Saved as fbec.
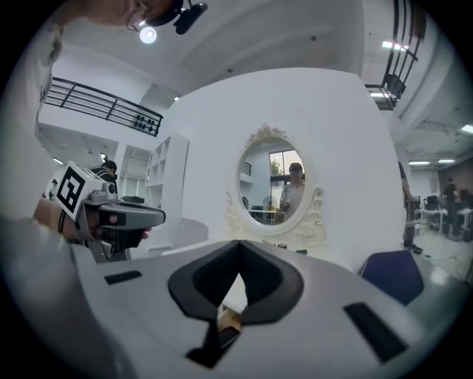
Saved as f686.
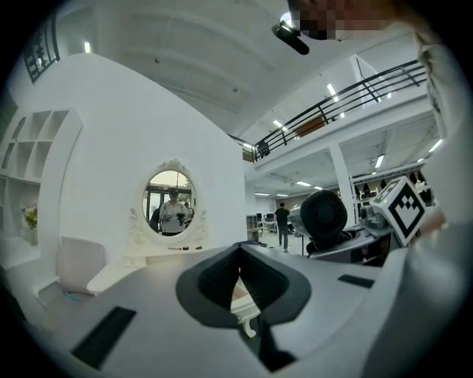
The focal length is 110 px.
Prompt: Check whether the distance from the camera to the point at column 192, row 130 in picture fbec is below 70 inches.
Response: yes

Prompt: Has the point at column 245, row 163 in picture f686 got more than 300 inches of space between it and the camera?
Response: no

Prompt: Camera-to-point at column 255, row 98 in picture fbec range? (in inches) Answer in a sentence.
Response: That's 32.2 inches.

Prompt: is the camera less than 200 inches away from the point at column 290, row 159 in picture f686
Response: yes

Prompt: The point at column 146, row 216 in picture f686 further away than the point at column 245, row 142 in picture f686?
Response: no

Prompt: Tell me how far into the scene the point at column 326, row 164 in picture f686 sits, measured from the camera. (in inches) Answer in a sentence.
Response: The camera is 112.0 inches from the point at column 326, row 164 in picture f686.

